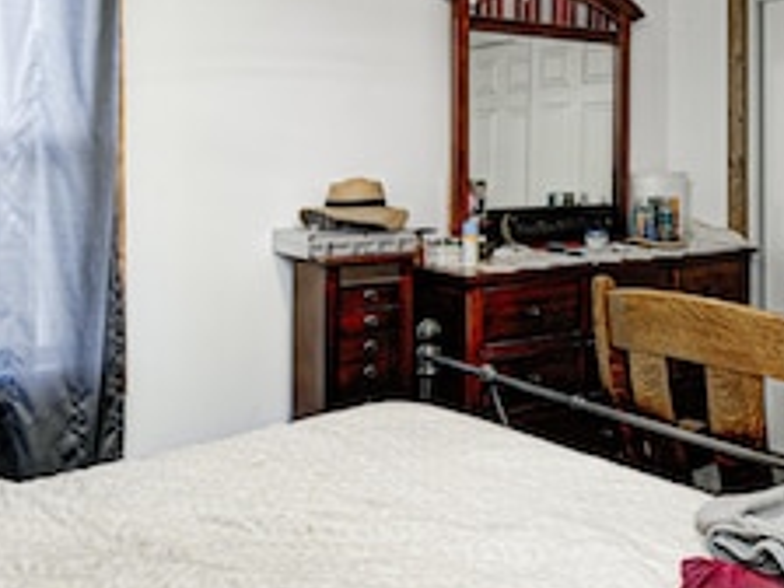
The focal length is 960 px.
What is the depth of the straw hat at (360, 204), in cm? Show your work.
Edges: (300, 212), (408, 212)
Real size ≈ 39.5 cm
Size in pixels = 408 - 300 = 108 px
Depth = focal length · real size / size in pixels = 960 · 39.5 / 108 = 351.1 cm
